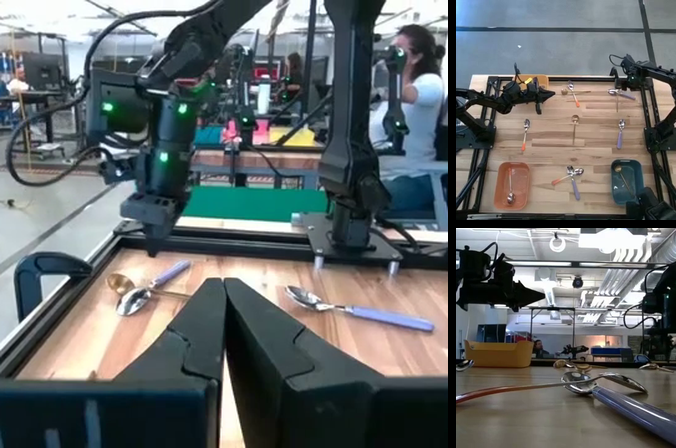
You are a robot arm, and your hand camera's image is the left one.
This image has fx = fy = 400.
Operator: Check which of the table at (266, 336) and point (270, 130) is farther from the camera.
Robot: point (270, 130)
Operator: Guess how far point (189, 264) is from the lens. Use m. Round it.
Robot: 0.61 m
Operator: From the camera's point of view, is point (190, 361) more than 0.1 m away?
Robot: no
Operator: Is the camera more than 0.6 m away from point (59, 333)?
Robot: no
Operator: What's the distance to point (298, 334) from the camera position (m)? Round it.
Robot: 0.07 m
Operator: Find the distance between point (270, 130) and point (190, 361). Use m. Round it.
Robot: 2.03 m
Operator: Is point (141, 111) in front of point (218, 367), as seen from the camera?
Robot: no
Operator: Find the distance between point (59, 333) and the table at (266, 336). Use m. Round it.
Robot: 0.41 m
